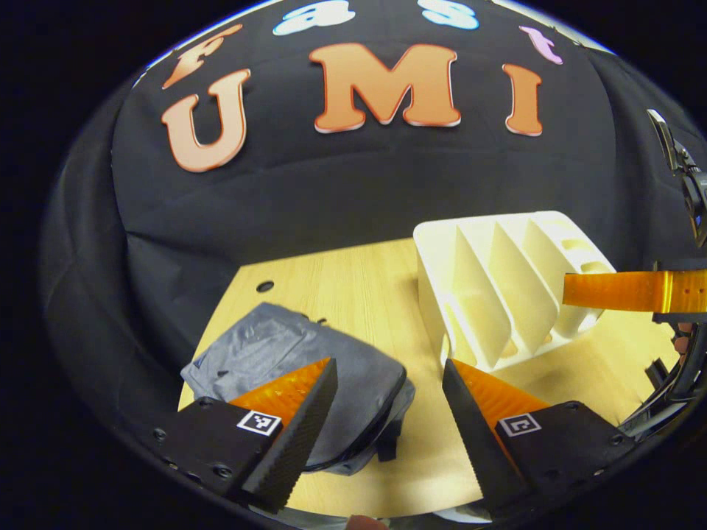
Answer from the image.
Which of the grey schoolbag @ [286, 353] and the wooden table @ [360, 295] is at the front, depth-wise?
It's the grey schoolbag.
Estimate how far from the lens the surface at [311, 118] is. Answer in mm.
I'd estimate 467 mm.
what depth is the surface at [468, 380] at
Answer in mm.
I'd estimate 102 mm.
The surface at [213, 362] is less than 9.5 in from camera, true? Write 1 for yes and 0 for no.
0
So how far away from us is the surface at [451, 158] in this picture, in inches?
21.5 in.
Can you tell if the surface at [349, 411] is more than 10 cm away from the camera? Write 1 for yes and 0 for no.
1
